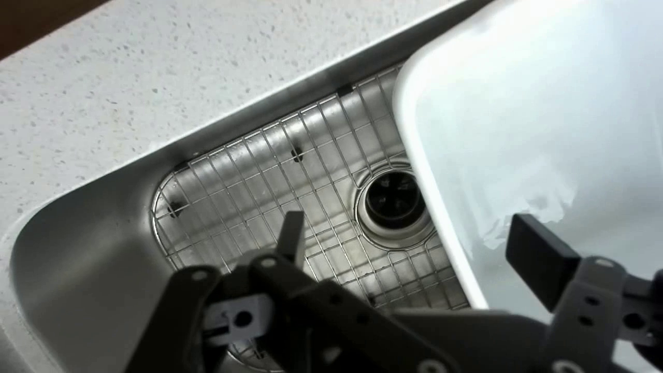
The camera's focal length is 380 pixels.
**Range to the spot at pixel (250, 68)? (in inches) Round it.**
10in

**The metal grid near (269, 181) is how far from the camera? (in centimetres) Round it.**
56cm

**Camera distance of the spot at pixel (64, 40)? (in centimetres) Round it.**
26cm

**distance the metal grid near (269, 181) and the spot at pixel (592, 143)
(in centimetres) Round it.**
43cm

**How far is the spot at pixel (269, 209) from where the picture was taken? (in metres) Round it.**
0.58m

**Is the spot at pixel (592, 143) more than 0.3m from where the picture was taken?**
yes

